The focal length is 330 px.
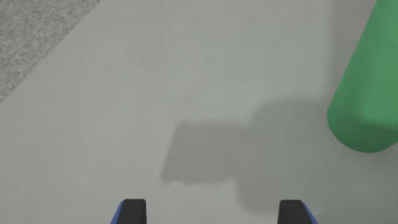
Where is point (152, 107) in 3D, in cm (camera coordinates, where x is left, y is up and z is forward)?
(3.3, 0.3, 23.2)

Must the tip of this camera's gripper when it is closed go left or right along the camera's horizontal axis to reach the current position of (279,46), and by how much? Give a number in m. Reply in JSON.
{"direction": "right", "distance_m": 0.056}

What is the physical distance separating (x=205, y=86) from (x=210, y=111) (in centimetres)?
2.1

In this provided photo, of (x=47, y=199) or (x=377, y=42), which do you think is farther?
(x=47, y=199)

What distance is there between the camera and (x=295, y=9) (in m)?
0.274

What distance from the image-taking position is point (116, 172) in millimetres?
211

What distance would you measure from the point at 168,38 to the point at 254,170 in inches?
4.87

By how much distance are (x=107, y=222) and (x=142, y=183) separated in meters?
0.030

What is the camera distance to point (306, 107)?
23.0 cm

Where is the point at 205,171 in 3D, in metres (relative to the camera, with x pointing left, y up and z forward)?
(-0.004, -0.038, 0.210)

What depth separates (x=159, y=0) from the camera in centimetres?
28.2

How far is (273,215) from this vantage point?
196 millimetres

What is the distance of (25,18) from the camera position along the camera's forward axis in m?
1.501

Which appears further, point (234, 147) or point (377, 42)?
point (234, 147)

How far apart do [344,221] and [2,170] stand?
8.42 inches

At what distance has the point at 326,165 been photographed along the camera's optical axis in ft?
0.689

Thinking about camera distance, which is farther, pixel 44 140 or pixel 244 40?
pixel 244 40

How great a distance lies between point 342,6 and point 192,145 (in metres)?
0.174

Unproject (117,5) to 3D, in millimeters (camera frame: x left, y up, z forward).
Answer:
(69, 90, 280)

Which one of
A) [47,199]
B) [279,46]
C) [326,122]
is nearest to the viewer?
[47,199]

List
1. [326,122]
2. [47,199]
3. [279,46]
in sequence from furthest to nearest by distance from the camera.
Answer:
1. [279,46]
2. [326,122]
3. [47,199]

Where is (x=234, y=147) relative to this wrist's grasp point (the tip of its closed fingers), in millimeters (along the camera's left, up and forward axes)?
(-17, 27, 61)

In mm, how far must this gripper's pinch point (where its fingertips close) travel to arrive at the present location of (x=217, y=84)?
111

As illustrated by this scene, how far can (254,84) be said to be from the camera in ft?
0.786

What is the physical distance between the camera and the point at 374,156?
0.696 feet

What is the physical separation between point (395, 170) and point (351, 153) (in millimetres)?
28
